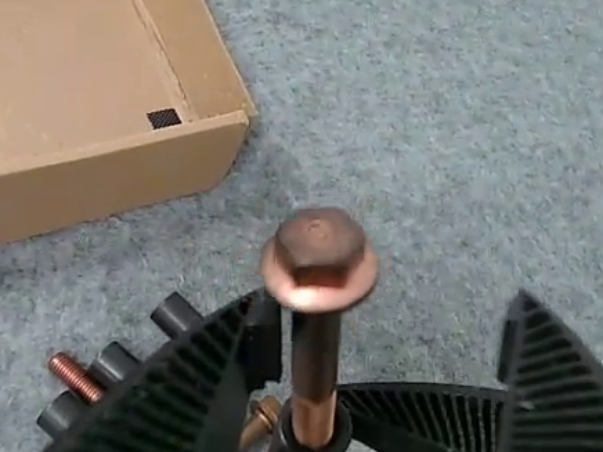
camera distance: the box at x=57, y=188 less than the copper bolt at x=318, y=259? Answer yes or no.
no
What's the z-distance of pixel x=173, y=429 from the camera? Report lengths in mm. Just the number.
93
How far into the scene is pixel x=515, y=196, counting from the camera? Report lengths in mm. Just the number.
442
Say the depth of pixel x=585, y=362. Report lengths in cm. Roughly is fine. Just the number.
10
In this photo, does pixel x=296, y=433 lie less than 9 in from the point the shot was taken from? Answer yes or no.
yes
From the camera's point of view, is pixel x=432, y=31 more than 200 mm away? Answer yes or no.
yes
